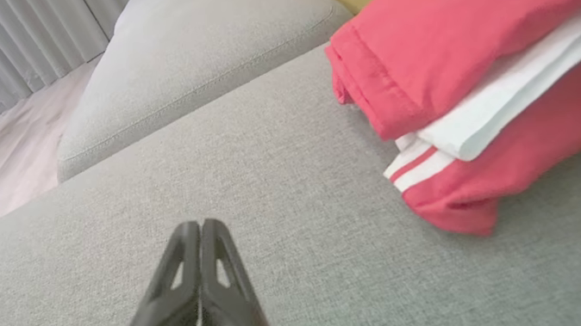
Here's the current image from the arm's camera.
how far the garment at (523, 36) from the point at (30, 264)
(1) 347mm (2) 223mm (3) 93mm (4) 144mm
1

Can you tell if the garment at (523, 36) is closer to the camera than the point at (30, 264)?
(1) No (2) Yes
2

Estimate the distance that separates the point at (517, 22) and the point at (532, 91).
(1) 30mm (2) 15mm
1

